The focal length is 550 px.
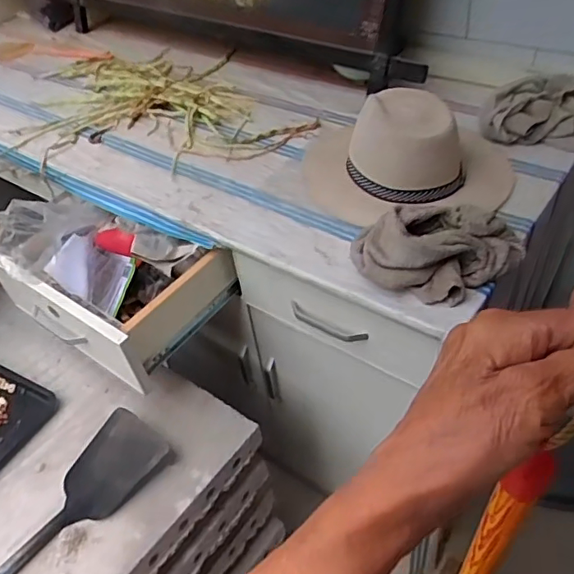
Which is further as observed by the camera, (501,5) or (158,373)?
(501,5)

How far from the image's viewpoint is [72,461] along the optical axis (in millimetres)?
842

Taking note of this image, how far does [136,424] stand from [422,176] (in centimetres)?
58.3

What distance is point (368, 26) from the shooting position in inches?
39.84

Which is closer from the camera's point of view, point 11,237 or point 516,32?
point 11,237

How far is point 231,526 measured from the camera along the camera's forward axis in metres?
0.911

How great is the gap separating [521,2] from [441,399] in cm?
113.5

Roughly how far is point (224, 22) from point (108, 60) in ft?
0.941

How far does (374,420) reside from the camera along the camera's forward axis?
88.9 cm

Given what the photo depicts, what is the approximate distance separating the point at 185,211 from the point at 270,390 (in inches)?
17.26

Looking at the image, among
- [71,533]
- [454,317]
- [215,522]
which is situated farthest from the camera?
[215,522]

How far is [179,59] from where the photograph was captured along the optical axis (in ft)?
4.447

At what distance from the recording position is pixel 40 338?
105.1cm

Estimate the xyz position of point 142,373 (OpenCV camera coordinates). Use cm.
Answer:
(-21.5, 12.8, 81.0)

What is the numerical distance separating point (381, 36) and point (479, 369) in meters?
0.954

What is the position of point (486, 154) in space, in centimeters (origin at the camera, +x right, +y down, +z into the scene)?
(34.1, -22.6, 93.5)

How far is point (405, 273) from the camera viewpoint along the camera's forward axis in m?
0.694

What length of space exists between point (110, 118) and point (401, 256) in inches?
29.79

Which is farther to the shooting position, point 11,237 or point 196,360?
point 196,360

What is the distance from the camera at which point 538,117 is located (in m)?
0.922

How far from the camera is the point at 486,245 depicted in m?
0.712

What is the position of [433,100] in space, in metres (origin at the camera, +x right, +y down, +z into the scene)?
(0.230, -0.292, 0.856)

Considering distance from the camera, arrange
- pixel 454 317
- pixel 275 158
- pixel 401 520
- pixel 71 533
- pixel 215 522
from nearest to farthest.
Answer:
pixel 401 520 < pixel 454 317 < pixel 71 533 < pixel 215 522 < pixel 275 158
